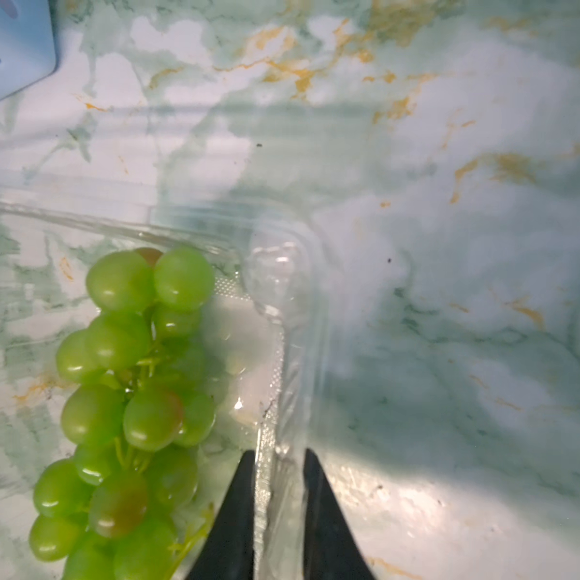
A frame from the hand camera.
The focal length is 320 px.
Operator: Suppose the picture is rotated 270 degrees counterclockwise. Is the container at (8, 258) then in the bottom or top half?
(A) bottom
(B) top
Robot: B
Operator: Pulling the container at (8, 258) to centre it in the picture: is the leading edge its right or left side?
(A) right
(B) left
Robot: A
